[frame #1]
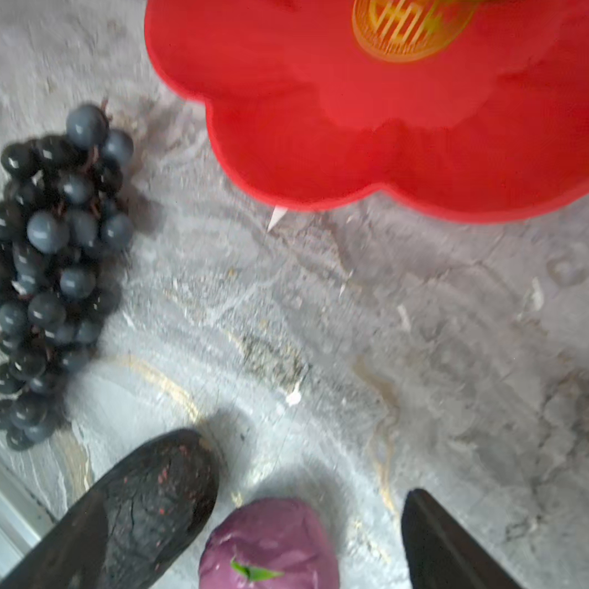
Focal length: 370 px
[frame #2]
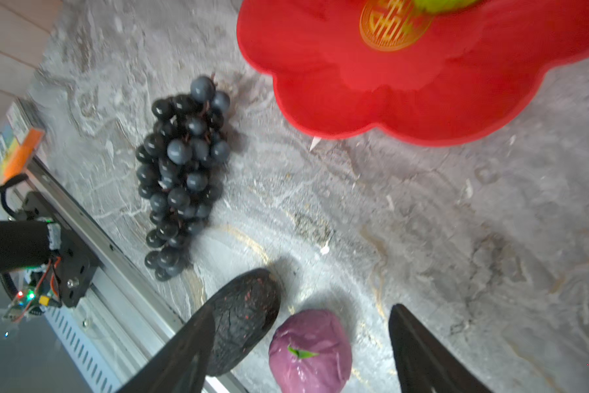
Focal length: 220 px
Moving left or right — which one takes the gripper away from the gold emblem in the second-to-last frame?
Left
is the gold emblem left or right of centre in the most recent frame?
Right
